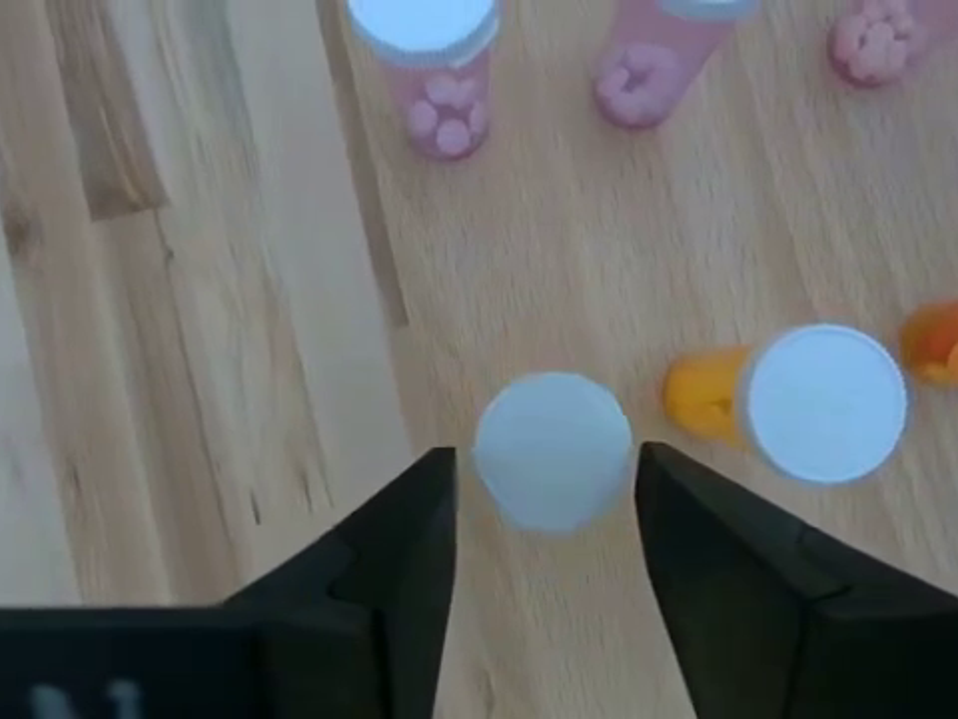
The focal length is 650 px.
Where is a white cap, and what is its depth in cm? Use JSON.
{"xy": [823, 396], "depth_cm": 10.5}
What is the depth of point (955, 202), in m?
0.166
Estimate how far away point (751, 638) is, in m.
0.067
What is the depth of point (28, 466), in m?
0.313
